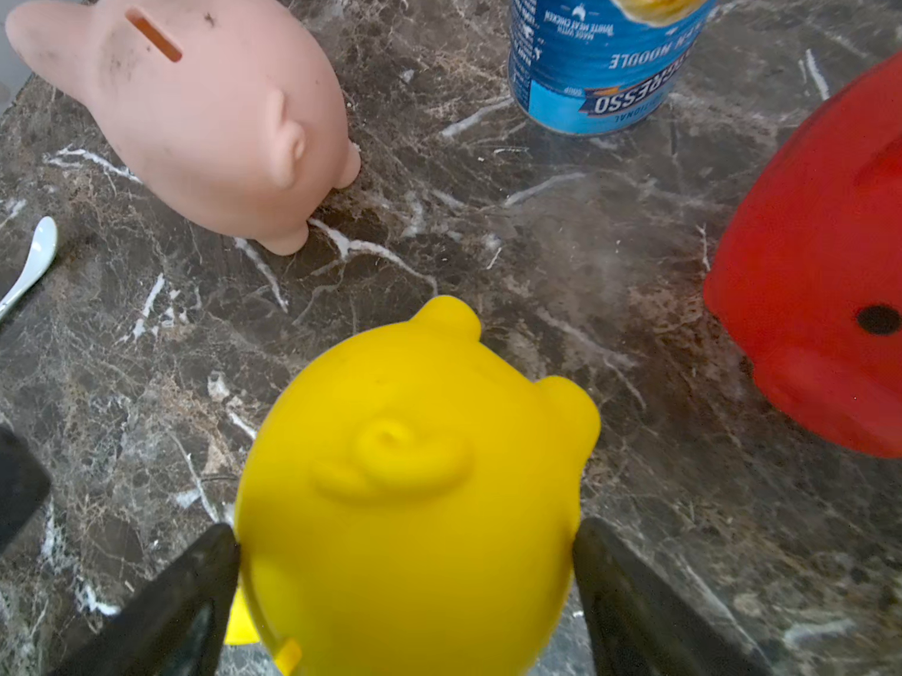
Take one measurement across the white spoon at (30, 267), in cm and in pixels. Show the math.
True size: about 7.2 cm
Edges: (3, 317), (55, 223)
Size in the image = sqrt((55 - 3)^2 + (317 - 223)^2) = 107 px
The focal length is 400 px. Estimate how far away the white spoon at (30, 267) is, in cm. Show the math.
Depth = focal length * true size / size in the image = 400 * 7.2 / 107 = 26.9 cm
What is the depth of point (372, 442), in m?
0.085
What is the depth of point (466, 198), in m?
0.211
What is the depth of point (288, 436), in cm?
9.4
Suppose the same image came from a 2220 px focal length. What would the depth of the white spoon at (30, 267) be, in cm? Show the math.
Depth = focal length * true size / size in the image = 2220 * 7.2 / 107 = 149.4 cm
